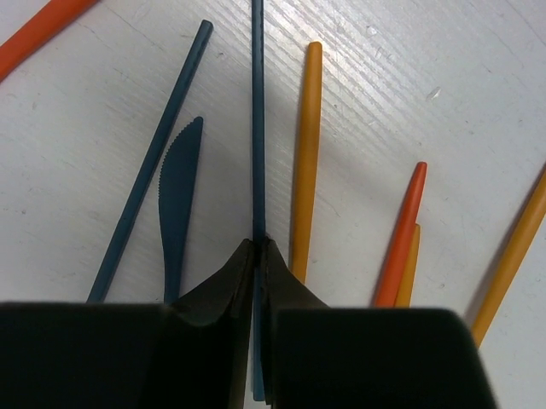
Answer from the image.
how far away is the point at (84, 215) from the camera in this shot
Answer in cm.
14.3 centimetres
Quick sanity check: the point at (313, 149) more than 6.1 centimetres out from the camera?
Yes
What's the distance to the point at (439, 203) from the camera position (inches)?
5.8 inches
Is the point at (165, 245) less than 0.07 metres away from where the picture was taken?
No
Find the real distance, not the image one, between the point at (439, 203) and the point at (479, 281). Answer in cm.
4.9 centimetres
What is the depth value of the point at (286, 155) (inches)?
5.4 inches
